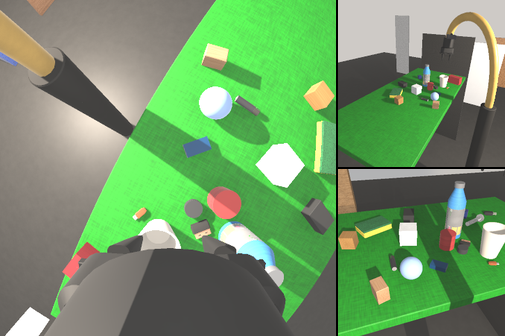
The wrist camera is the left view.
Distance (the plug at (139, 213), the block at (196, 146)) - 0.16 m
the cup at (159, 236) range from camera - 0.39 m
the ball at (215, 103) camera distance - 0.33 m
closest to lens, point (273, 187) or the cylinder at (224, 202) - the cylinder at (224, 202)
